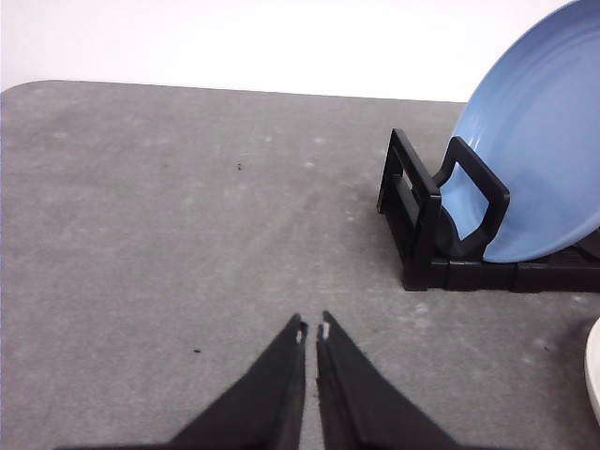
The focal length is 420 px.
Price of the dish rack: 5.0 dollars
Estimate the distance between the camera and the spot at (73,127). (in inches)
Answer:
About 20.5 inches.
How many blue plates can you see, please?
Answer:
There is one blue plate.
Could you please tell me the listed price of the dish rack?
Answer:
5.0 dollars
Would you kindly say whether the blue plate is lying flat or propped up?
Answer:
Propped up at a tilt
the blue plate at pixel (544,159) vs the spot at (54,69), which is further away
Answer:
The spot at (54,69).
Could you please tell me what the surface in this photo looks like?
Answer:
A grey, speckled flat surface
